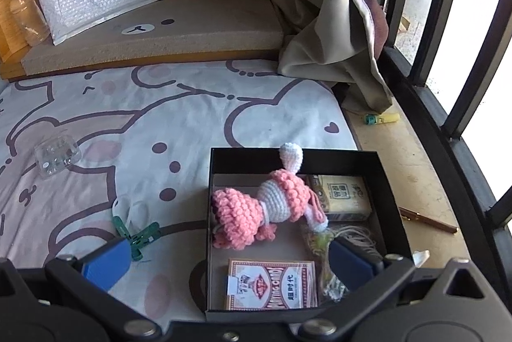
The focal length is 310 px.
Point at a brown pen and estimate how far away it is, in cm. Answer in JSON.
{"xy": [411, 215], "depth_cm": 40.1}
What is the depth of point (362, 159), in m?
0.34
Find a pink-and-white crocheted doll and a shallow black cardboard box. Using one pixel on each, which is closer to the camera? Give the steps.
Pink-and-white crocheted doll: pixel (245, 219), depth ≈ 28.2 cm
Shallow black cardboard box: pixel (226, 161), depth ≈ 34.5 cm
Compare the depths: 28.2 < 34.5
Answer: pink-and-white crocheted doll
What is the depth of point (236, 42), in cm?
53.6
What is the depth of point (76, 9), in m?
0.54
